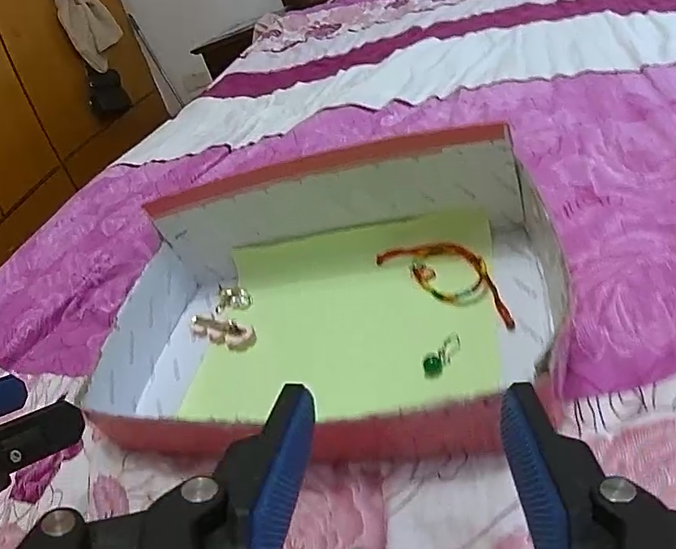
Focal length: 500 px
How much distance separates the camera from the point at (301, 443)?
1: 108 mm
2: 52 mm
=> 1
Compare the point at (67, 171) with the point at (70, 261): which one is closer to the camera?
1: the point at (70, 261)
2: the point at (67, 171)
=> 1
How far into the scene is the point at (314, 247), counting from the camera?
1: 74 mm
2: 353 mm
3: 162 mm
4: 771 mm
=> 2
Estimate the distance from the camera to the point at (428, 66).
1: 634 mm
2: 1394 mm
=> 1
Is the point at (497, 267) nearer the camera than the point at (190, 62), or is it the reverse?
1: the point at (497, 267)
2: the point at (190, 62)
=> 1
